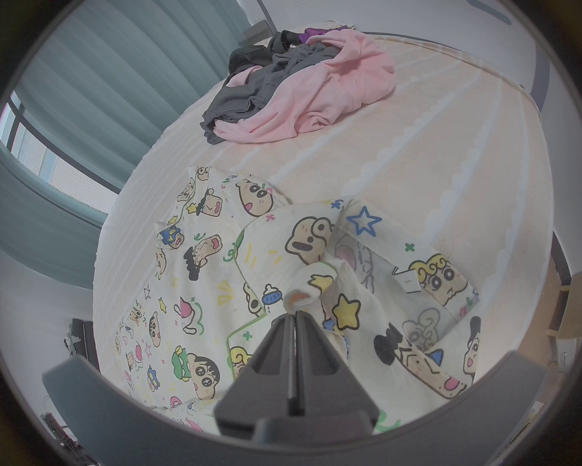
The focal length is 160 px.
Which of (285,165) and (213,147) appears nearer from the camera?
(285,165)

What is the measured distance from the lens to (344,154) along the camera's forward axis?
6.32 inches

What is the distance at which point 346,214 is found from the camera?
0.132 meters

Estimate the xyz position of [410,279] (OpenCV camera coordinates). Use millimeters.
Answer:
(86, 34, 94)

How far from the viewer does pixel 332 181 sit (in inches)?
5.98

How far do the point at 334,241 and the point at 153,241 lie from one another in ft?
1.075

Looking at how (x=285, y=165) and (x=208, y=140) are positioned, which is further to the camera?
(x=208, y=140)

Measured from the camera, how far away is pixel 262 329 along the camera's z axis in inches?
5.08

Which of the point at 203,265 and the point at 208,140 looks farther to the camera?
the point at 208,140

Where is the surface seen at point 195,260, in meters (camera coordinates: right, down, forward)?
(-0.112, 0.032, 0.167)

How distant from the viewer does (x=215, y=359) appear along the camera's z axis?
11.9cm

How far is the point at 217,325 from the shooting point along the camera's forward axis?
0.135 m

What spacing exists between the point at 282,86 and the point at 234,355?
322 millimetres

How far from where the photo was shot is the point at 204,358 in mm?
123

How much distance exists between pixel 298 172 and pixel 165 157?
551 mm

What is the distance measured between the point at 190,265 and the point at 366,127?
0.900ft

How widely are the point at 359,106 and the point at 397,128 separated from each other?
6.6cm

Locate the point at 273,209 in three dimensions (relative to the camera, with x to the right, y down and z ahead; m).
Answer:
(-0.015, -0.022, 0.145)

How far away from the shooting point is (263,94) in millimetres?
212

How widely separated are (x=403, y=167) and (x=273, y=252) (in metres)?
0.150

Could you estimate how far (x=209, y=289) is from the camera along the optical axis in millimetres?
147

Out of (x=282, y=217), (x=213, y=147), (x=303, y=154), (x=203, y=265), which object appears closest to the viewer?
(x=282, y=217)

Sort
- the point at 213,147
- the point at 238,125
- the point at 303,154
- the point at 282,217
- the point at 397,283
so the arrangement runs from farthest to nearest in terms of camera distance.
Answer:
the point at 213,147 → the point at 238,125 → the point at 303,154 → the point at 282,217 → the point at 397,283
